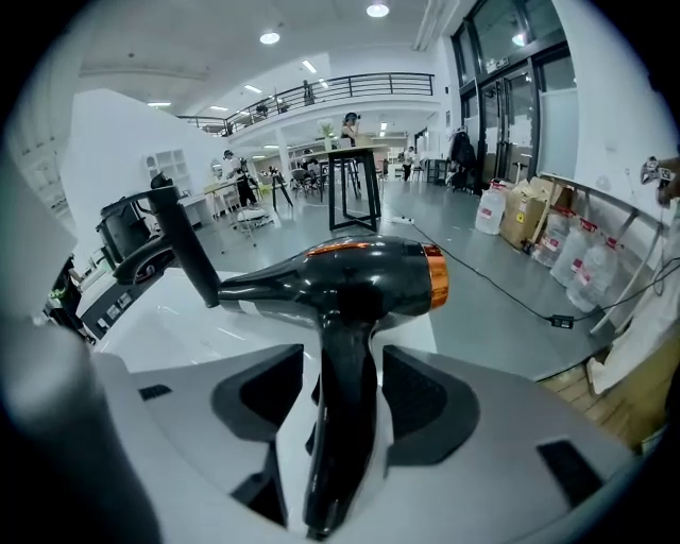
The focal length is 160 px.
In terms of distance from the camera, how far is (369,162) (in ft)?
4.075

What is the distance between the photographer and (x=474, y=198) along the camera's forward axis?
264.3 cm

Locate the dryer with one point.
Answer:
(351, 276)

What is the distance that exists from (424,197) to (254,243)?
291.7 centimetres

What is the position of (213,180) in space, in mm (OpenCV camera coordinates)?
(-3466, -2281, 3230)

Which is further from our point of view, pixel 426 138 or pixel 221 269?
pixel 426 138

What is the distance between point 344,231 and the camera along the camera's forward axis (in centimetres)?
161.0

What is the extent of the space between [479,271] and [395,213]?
131.2 cm

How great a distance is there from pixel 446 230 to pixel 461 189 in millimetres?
3101

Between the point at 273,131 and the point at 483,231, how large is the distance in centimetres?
641.8

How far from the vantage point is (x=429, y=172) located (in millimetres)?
4216

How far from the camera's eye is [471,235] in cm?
133.7

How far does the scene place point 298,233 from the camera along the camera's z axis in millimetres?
1697

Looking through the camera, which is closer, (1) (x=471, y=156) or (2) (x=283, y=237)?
(2) (x=283, y=237)

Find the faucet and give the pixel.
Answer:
(175, 239)

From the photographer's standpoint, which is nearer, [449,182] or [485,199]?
[485,199]

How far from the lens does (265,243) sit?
1576 millimetres

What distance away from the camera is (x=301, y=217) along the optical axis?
7.167 ft

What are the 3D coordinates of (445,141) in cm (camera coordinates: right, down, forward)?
(284.2, -344.8, 330.1)
